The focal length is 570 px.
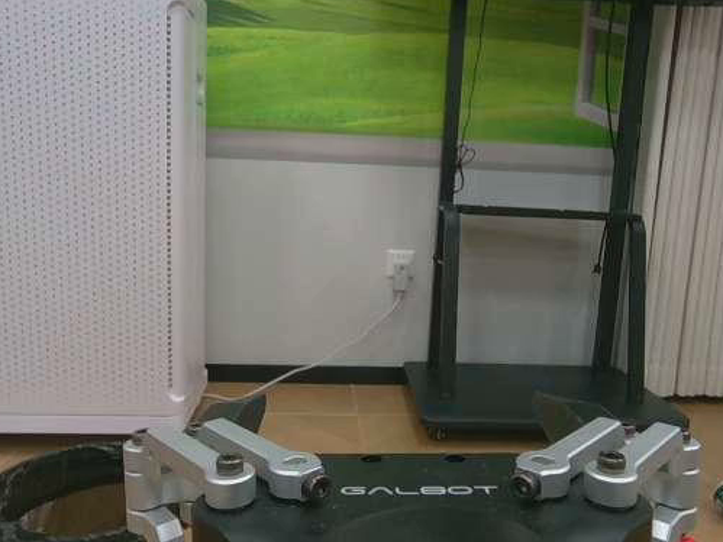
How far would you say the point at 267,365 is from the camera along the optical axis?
5.759 ft

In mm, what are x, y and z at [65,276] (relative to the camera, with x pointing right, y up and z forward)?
(-615, -11, 1191)

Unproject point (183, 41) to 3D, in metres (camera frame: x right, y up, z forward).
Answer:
(-0.358, 0.462, 1.149)

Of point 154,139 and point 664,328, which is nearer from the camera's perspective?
point 154,139

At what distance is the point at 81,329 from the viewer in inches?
47.73

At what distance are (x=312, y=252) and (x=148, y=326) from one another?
0.60m

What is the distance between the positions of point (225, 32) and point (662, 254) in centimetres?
140.1

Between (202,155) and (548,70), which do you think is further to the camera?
(548,70)

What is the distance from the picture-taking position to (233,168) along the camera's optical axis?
1.65 meters

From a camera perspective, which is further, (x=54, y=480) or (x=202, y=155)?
(x=202, y=155)

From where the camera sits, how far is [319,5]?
1.59 m

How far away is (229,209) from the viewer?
1.67 m

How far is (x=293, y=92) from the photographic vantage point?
1.63m

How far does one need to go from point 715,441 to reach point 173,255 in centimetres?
143.2

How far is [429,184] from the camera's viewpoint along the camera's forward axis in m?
1.70

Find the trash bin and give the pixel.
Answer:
(49, 534)

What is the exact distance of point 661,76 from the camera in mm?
1584

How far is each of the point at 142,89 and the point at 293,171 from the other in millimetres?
582
